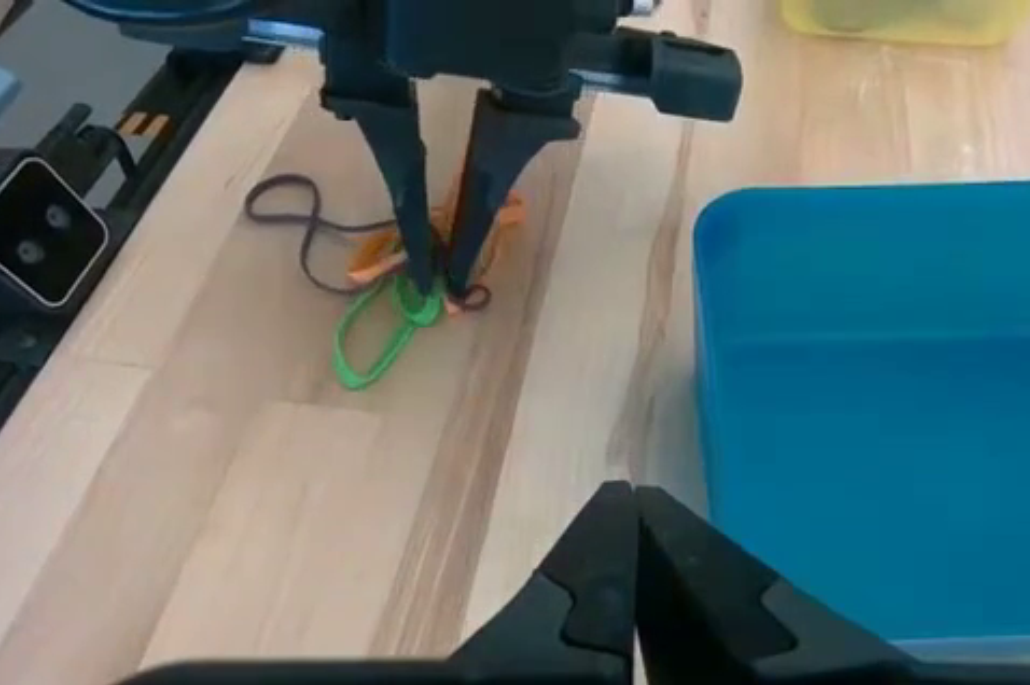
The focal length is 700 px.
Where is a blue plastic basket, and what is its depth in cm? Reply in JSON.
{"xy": [979, 343], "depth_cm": 25.2}
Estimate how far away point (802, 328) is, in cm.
25.2
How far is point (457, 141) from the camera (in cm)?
31.7
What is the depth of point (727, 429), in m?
0.238
